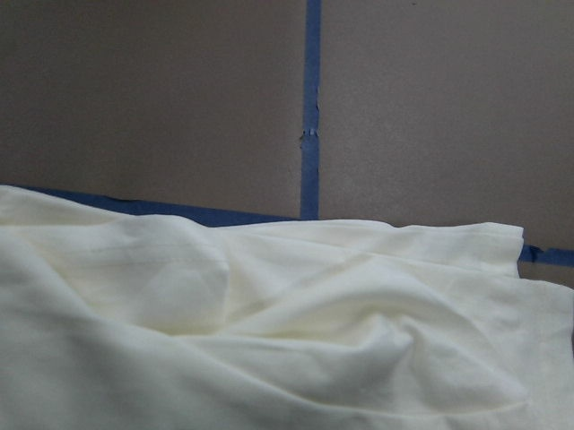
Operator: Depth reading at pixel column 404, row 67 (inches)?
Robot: I'd estimate 10.9 inches.
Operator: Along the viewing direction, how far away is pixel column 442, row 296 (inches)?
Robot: Depth: 8.2 inches.
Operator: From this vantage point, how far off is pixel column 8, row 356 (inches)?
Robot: 6.3 inches or so.
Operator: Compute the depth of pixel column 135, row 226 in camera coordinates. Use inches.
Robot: It's 7.6 inches away.
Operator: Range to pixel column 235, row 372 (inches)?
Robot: It's 6.9 inches away.
